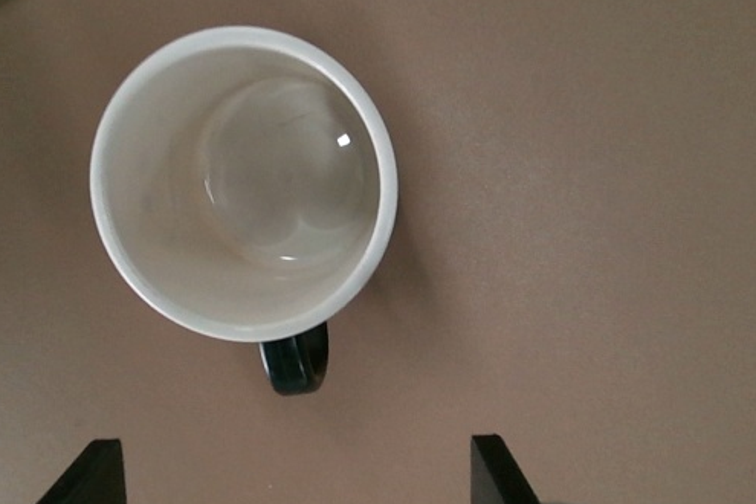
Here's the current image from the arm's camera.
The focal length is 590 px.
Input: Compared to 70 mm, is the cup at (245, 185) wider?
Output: Yes.
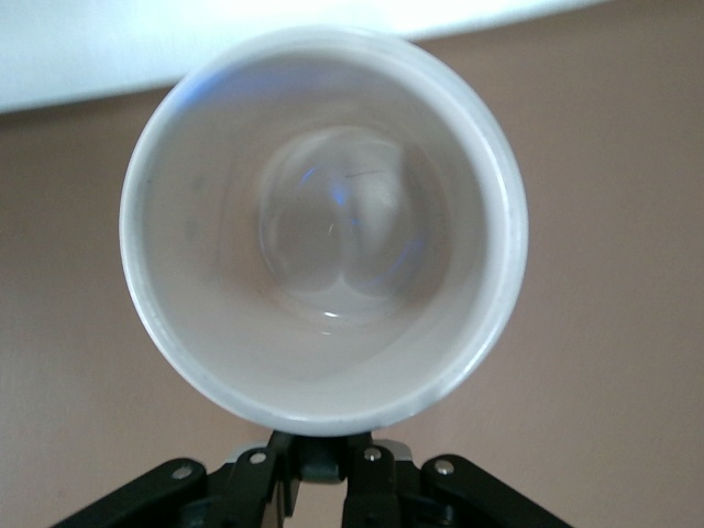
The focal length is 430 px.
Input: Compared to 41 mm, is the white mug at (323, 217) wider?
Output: Yes.
